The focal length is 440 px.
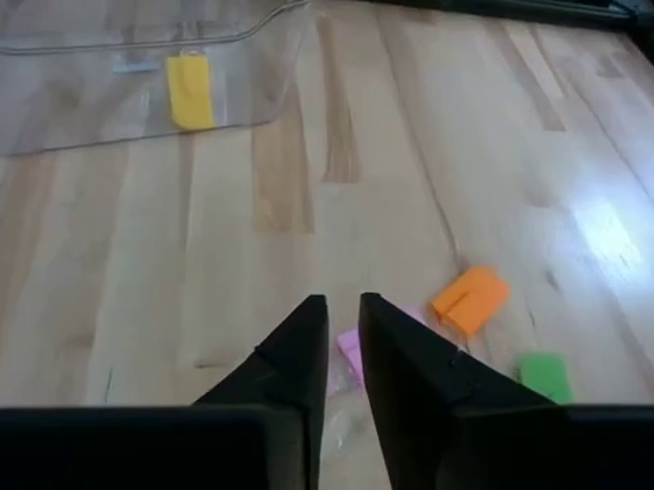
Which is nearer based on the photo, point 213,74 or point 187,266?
point 187,266

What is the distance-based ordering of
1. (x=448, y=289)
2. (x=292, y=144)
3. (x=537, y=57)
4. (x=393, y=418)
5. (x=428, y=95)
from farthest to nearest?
(x=537, y=57)
(x=428, y=95)
(x=292, y=144)
(x=448, y=289)
(x=393, y=418)

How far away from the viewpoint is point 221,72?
1.001 ft

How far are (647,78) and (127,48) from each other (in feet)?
1.880

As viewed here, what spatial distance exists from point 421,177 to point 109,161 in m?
0.239

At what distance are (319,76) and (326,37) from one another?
0.069m

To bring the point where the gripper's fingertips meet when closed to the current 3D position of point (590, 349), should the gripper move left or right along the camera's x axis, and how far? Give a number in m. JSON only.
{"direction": "right", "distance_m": 0.169}

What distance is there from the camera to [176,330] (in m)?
0.253

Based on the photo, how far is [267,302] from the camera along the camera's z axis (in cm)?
27.4

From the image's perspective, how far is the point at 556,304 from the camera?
0.317 metres

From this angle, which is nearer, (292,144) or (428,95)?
(292,144)

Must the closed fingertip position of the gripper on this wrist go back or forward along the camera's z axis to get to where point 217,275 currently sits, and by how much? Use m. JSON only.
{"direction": "forward", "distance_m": 0.169}

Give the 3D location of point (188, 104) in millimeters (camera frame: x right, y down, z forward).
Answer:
(-101, -102, 318)

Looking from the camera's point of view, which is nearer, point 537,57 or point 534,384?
point 534,384

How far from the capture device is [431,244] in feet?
1.068

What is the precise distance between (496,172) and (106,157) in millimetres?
313

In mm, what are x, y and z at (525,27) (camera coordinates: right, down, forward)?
(243, -266, 547)

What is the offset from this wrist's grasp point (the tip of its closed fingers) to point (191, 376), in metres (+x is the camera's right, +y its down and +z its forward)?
(-0.081, 0.054, 0.131)

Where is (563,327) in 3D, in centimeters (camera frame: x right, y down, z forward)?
(16.1, 5.6, 30.6)

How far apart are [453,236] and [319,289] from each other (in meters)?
0.115

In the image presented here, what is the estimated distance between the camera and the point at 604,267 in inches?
13.59

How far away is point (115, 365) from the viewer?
236 millimetres

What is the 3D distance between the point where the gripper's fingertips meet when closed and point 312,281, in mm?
181

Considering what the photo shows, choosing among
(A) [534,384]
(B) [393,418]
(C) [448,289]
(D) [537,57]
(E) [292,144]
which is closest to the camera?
(B) [393,418]

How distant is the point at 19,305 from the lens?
0.243 metres

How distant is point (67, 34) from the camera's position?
383 millimetres

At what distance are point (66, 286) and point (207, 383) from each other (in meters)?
0.103
